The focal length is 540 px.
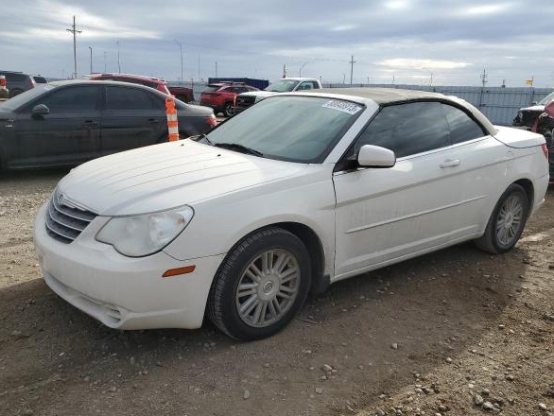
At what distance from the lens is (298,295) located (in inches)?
139

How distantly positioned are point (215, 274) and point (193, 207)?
411 millimetres

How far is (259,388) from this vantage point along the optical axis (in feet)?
9.67

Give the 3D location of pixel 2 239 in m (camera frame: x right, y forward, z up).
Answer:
(-2.64, 5.21, -0.30)

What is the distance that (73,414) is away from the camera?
2.68 meters

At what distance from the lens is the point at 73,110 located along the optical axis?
8162 millimetres

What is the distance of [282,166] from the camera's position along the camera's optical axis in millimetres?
3574

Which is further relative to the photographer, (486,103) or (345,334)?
(486,103)

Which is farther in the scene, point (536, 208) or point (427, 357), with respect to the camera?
point (536, 208)

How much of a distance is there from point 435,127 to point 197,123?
5659 mm

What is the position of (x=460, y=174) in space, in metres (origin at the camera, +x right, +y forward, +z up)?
(1.51, 4.40, 0.28)

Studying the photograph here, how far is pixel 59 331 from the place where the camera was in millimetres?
3468

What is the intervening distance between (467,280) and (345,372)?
6.37 feet

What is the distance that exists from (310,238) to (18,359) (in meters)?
1.91

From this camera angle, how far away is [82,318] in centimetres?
363

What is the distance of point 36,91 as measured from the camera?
26.9 ft

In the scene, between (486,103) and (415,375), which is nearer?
(415,375)

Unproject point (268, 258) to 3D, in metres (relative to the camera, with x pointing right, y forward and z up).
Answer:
(-0.06, 3.32, -0.31)

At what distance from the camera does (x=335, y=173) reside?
3618 mm

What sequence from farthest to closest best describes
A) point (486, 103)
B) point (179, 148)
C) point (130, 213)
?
1. point (486, 103)
2. point (179, 148)
3. point (130, 213)

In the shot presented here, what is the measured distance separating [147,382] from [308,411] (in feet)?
2.96

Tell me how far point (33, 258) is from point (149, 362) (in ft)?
6.88

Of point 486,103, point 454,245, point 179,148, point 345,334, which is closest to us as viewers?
point 345,334
